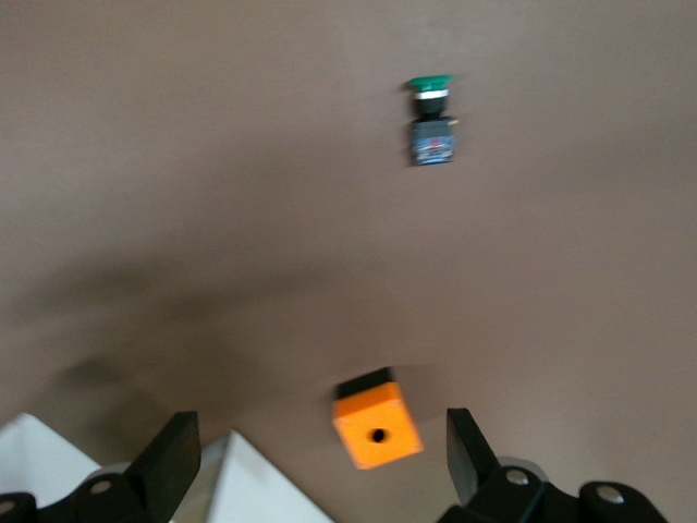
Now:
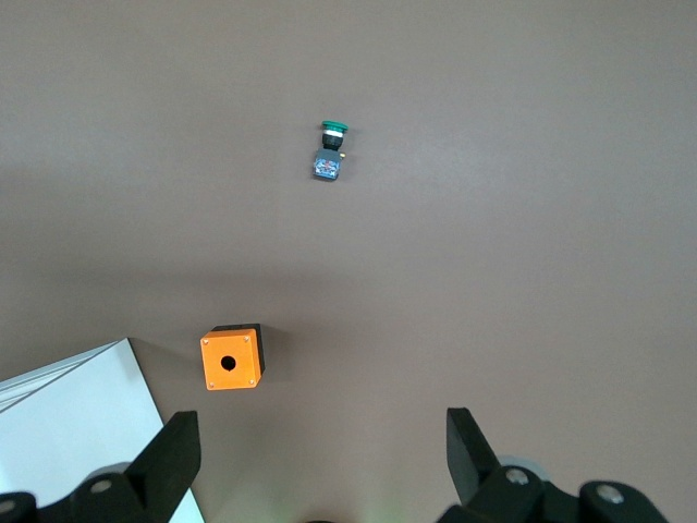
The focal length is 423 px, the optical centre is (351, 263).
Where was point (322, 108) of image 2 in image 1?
[400, 58]
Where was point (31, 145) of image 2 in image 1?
[13, 244]
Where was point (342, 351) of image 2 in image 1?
[500, 366]
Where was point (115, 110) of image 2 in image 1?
[103, 159]
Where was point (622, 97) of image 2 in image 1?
out of view
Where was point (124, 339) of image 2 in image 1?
[232, 433]
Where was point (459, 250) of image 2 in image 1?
[634, 199]
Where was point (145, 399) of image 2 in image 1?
[282, 487]
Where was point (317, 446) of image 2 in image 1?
hidden
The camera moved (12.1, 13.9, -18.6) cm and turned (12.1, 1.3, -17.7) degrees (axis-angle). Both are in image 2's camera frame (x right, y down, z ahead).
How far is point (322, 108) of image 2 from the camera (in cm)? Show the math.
Match in image 1: (400, 58)
Lens distortion: small
Corrected for the turn = (400, 58) rotated by (-12.1, -1.3, 17.7) degrees = (430, 179)
Disparity in x = 430 − 322 = 108 px
Pixels from centre = 430 − 351 = 79 px
Depth = (focal length × move right − pixels from centre × move ahead) / disparity = (423 × 12.1 − 79 × (-18.6)) / 108 = (5118.3 − (-1469.4)) / 108 = 6587.7 / 108 = 61.0 cm
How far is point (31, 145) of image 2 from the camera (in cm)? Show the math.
Match in image 1: (13, 244)
Lens distortion: small
Corrected for the turn = (13, 244) rotated by (-12.1, -1.3, 17.7) degrees = (10, 228)
Disparity in y = 228 − 145 = 83 px
Pixels from centre = 228 − 263 = -35 px
Depth = (focal length × move down − pixels from centre × move ahead) / disparity = (423 × 13.9 − (-35) × (-18.6)) / 83 = (5879.7 − 651) / 83 = 5228.7 / 83 = 63.0 cm
